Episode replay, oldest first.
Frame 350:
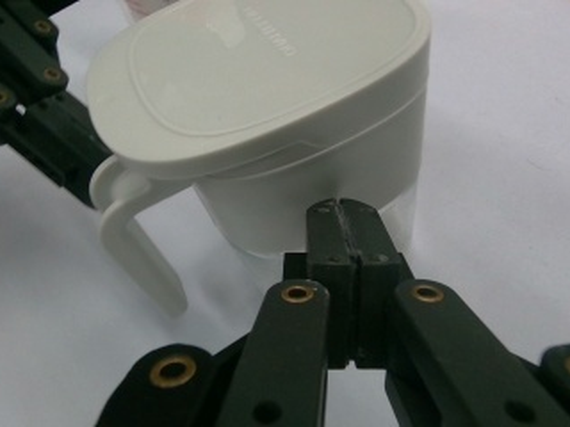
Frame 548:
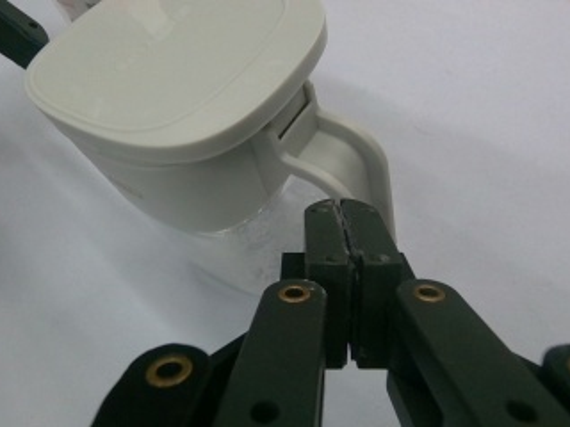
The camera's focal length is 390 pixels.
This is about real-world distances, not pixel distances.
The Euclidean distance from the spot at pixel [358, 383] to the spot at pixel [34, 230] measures 0.215 m.
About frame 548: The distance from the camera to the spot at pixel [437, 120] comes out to 0.222 m.
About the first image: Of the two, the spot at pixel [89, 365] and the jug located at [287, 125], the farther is the spot at pixel [89, 365].
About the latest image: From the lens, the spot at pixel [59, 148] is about 0.286 m away.
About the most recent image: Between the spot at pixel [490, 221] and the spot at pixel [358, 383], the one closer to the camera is the spot at pixel [358, 383].
